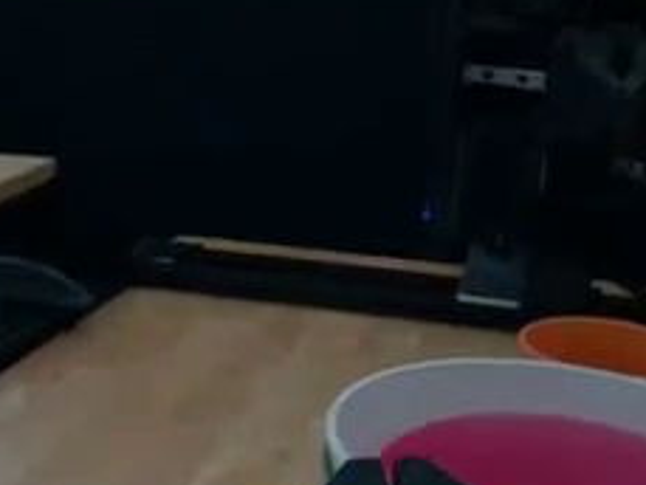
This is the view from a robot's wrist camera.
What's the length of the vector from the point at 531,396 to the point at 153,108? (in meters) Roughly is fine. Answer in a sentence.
The 3D distance between the point at 531,396 and the point at 153,108 comes to 0.86 meters.
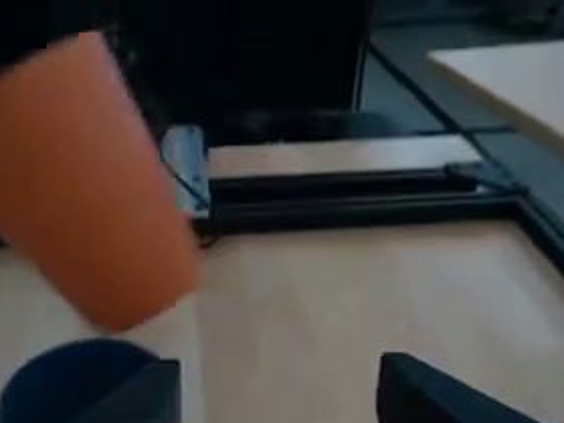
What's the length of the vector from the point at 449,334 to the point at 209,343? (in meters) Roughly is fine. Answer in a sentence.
The 3D distance between the point at 449,334 and the point at 209,343 comes to 0.18 meters.
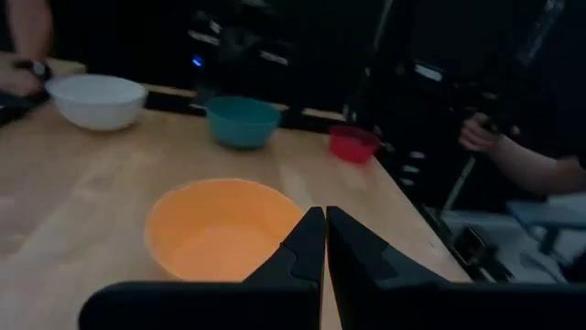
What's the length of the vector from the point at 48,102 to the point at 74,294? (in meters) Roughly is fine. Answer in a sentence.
The 3D distance between the point at 48,102 and the point at 74,294 comes to 0.47 meters.
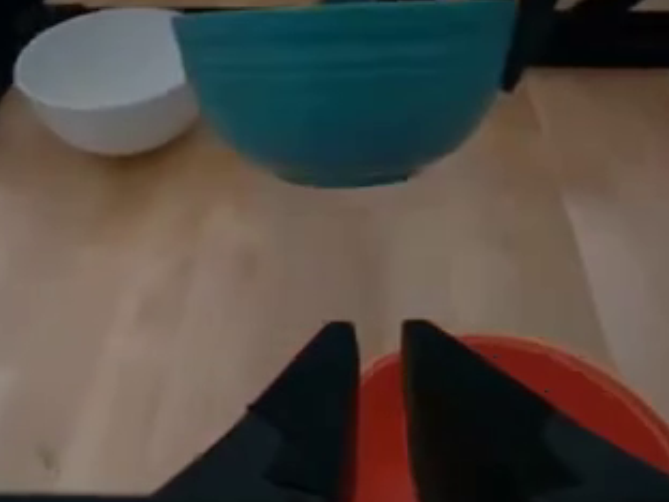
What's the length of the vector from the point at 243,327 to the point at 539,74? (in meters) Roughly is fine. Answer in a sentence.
The 3D distance between the point at 243,327 and the point at 539,74 comes to 0.38 meters.
